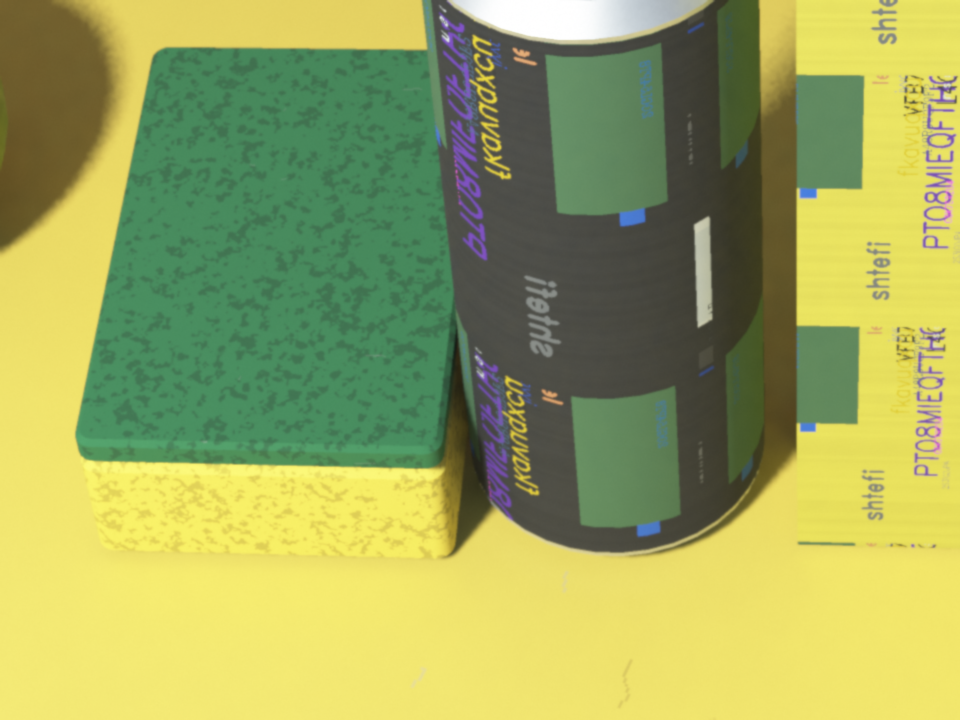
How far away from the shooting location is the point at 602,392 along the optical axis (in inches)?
23.39

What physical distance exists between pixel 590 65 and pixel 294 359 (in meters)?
0.111

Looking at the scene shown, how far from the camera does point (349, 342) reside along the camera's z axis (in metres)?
0.627

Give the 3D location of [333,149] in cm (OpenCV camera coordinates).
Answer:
(-2.7, -3.9, 65.9)

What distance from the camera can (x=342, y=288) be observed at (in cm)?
63.6

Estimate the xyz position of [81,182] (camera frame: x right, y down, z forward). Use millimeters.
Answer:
(-78, -35, 703)

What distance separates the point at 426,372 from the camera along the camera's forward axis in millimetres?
622

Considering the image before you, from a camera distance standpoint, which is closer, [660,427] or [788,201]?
[660,427]

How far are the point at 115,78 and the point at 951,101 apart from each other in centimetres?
23.0

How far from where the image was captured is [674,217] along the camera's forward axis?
56.6 cm

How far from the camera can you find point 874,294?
57.9 cm

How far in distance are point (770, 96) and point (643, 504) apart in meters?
0.121

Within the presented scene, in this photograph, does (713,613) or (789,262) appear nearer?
(713,613)

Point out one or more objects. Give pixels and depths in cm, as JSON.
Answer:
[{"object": "sponge", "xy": [279, 314], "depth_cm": 63.3}]

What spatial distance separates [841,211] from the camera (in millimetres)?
565

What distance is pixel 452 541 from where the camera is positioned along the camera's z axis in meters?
0.632

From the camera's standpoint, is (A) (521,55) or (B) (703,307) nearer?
(A) (521,55)

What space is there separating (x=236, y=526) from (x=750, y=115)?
127 mm
